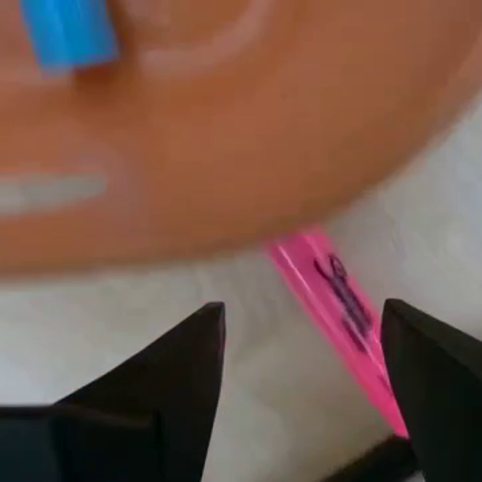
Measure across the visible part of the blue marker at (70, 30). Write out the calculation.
True span: about 1.9 cm
Edge pixels: (32, 38), (110, 22)
Apparent span = sqrt((110 - 32)^2 + (38 - 22)^2) = 80 px
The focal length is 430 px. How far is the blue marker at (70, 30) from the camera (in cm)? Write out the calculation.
Depth = focal length * true span / apparent span = 430 * 1.9 / 80 = 10.2 cm
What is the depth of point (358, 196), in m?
0.14
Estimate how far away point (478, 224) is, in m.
0.14
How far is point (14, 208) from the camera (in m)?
0.14
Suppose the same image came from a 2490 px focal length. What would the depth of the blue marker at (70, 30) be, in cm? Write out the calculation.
Depth = focal length * true span / apparent span = 2490 * 1.9 / 80 = 59.1 cm
